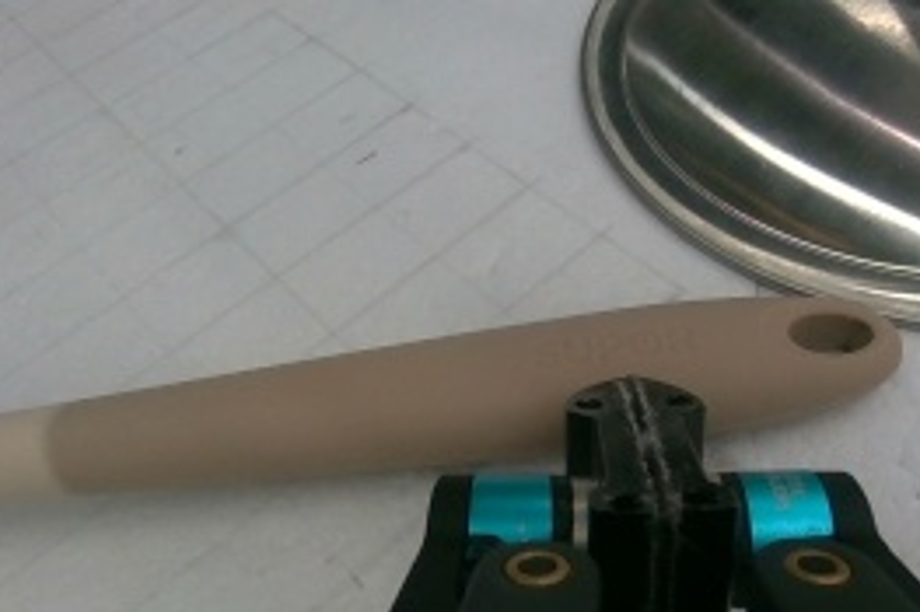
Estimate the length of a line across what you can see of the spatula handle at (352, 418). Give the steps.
Actual size ~ 1.6 cm
Edges: (344, 354), (360, 472)
Size in pixels = sqrt((360 - 344)**2 + (472 - 354)**2) = 119 px
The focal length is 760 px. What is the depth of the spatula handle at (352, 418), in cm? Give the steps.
Depth = focal length * actual size / size in pixels = 760 * 1.6 / 119 = 10.2 cm
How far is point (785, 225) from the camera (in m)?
0.13
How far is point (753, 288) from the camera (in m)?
0.13
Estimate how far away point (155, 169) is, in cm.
16.5
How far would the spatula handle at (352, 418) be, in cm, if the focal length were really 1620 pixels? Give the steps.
Depth = focal length * actual size / size in pixels = 1620 * 1.6 / 119 = 21.8 cm
